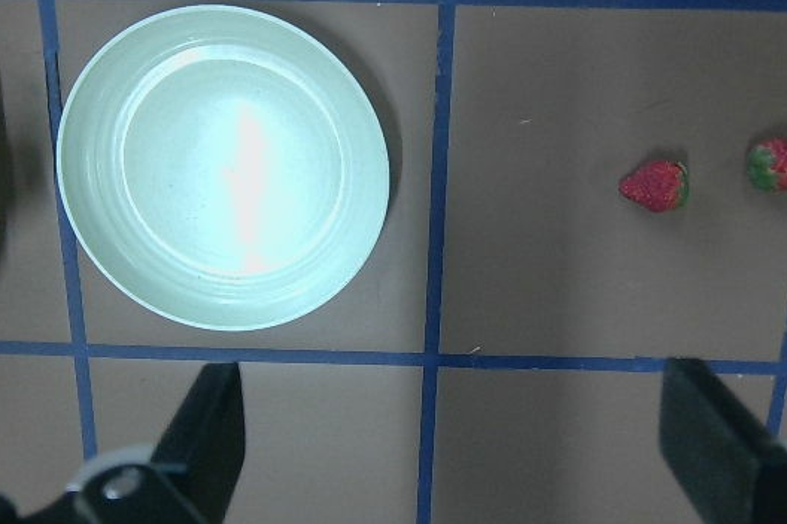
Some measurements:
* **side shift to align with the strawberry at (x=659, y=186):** Right by 0.134 m
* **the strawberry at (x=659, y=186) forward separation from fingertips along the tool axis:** 0.258 m
